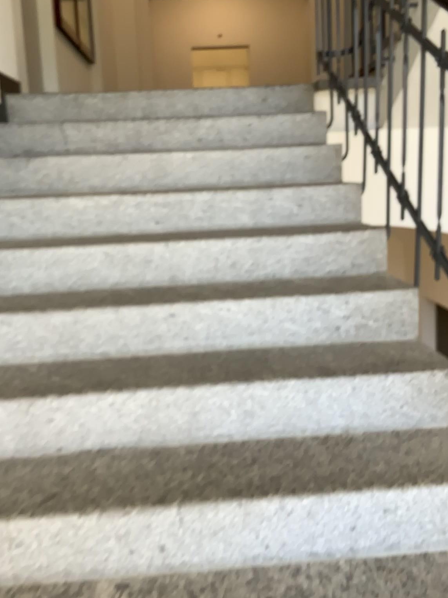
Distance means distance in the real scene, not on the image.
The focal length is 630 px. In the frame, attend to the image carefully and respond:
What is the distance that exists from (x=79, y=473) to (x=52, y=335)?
50cm

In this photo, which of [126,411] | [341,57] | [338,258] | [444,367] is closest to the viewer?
[126,411]

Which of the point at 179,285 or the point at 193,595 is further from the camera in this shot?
the point at 179,285

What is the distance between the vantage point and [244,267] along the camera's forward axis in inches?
74.1

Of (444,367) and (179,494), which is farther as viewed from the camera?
(444,367)

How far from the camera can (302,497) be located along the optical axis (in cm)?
143

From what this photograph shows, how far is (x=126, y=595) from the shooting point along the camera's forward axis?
1351mm

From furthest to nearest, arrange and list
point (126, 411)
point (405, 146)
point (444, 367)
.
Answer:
point (405, 146) > point (444, 367) > point (126, 411)

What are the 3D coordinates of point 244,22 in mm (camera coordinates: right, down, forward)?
(87, -1194, 2683)

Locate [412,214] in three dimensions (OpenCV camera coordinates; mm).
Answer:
(447, -201, 1496)

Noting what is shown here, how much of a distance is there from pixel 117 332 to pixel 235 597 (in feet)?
2.77

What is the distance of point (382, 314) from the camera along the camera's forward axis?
1928 mm

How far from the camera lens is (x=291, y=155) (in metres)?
2.34

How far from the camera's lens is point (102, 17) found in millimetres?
2652

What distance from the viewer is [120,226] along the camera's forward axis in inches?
77.5

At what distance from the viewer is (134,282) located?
1.58 meters

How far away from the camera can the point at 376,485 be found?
1.49 m

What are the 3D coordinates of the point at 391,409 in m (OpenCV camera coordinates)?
(0.44, 0.29, 1.68)

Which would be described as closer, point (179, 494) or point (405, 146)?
point (179, 494)

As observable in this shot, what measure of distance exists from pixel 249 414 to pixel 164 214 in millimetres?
647

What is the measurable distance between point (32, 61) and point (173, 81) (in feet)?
3.48

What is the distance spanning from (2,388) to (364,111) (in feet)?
4.90

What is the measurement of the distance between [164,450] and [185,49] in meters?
1.61
